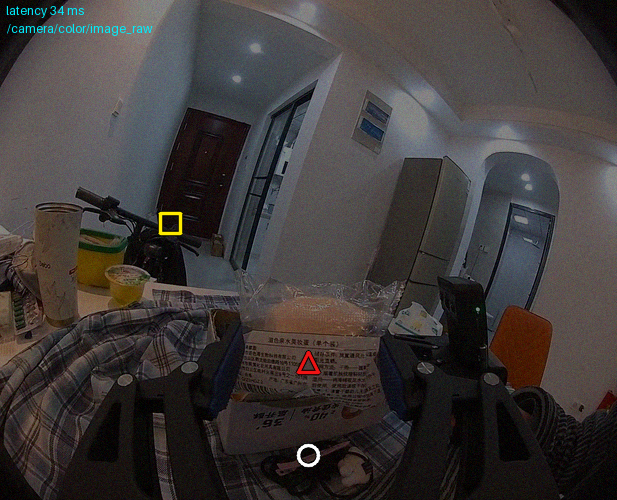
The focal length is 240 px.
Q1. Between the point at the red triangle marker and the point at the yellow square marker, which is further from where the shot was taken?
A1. the point at the yellow square marker

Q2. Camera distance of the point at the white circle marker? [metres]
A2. approximately 0.18 meters

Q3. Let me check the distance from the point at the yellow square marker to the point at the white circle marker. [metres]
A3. approximately 4.14 meters

